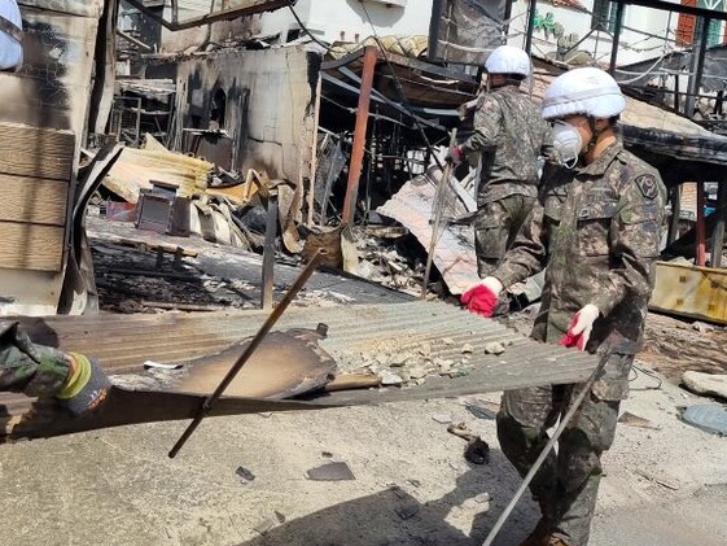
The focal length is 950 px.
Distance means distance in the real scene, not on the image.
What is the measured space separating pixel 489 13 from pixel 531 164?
6.40 metres

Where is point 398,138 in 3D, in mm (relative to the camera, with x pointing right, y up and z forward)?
(519, 2047, 14384)

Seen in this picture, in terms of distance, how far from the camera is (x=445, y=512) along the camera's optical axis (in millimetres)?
4814

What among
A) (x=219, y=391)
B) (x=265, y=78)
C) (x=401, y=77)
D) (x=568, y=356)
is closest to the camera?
(x=219, y=391)

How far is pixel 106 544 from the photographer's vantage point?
12.6 ft

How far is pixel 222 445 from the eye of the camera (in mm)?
4832

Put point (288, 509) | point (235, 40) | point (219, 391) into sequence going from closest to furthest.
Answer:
point (219, 391), point (288, 509), point (235, 40)

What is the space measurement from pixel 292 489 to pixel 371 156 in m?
10.2

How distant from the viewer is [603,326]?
4.02 meters

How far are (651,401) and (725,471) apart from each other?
4.23 feet

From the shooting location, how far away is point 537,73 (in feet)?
46.4

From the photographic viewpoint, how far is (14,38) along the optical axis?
203cm

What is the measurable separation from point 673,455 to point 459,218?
229 inches

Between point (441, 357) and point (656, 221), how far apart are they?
1032 mm

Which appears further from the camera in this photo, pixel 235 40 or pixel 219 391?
pixel 235 40

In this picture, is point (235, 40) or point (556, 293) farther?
point (235, 40)

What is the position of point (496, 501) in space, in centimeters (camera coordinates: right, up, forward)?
(68, -117, 505)

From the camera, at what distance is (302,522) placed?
4.36 m

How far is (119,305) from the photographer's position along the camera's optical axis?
21.7ft

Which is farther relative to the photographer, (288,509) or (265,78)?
(265,78)

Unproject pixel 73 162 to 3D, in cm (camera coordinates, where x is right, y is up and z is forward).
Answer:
(-166, 63, 527)

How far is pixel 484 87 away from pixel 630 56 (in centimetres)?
2326

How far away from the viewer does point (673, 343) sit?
977cm
